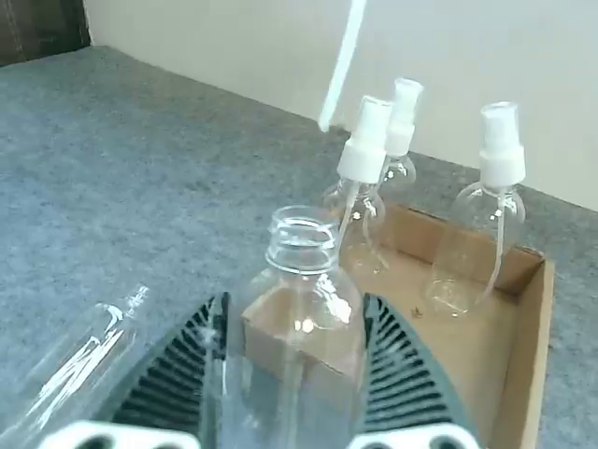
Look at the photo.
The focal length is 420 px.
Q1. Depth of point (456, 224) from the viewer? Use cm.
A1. 27 cm, roughly.

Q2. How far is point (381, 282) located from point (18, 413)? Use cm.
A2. Just about 23 cm.

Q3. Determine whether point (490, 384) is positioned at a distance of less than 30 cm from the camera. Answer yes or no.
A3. yes

